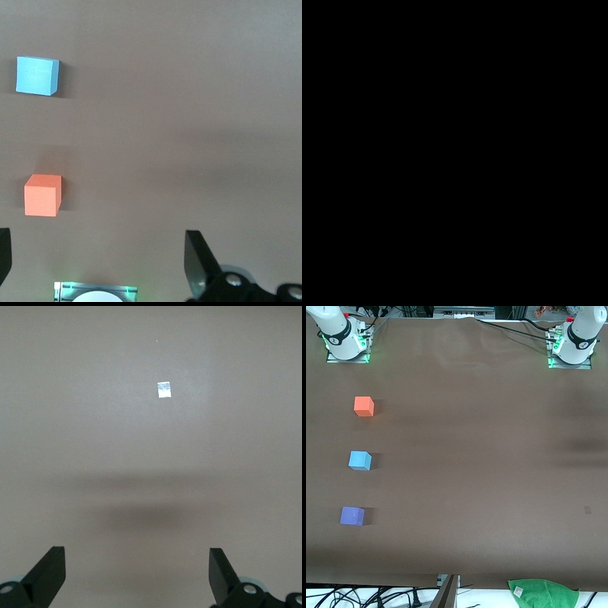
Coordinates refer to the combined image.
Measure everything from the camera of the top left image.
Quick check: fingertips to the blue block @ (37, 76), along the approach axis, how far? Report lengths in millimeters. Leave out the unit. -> 361
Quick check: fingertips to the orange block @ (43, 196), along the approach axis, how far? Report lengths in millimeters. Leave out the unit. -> 395
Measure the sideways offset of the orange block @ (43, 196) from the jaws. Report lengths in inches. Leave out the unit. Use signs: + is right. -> -5.2
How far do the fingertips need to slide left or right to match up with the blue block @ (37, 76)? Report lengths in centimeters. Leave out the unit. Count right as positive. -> -12.8
